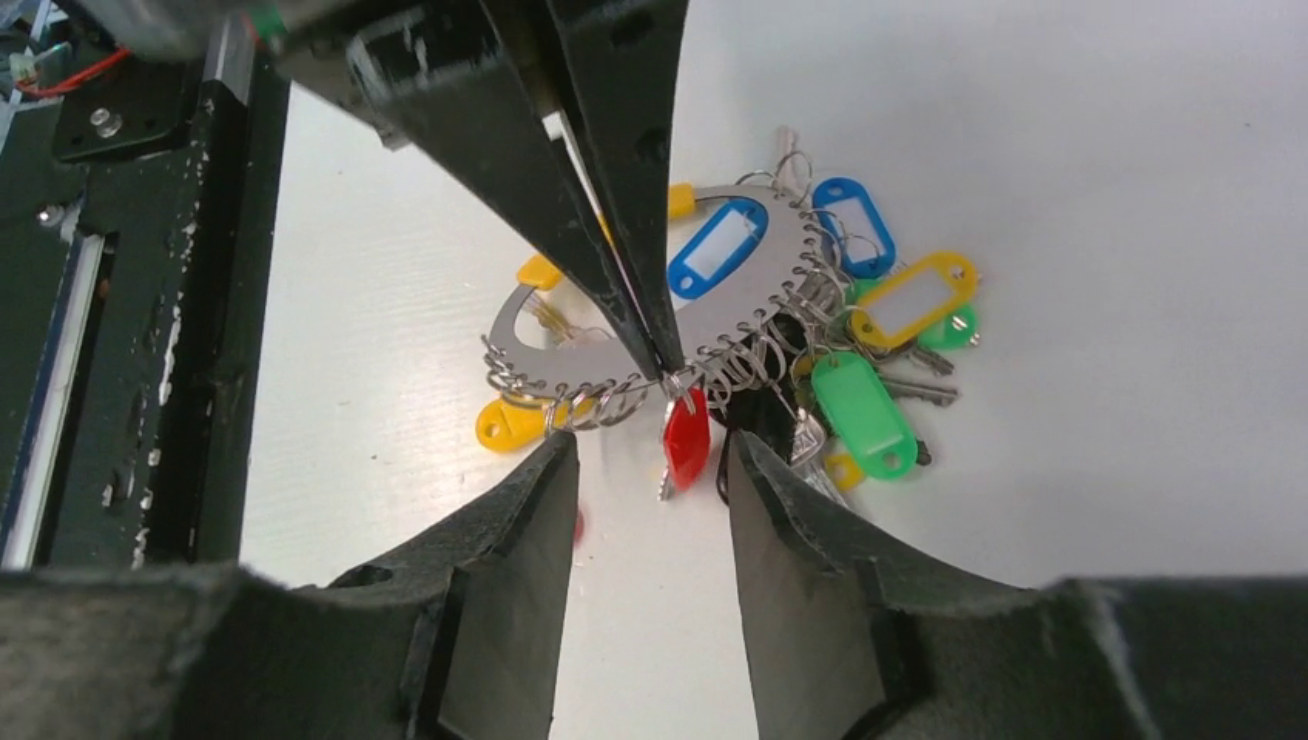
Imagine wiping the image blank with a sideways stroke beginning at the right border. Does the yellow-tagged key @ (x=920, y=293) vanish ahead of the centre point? yes
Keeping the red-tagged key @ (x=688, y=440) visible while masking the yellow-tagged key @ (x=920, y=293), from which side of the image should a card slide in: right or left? right
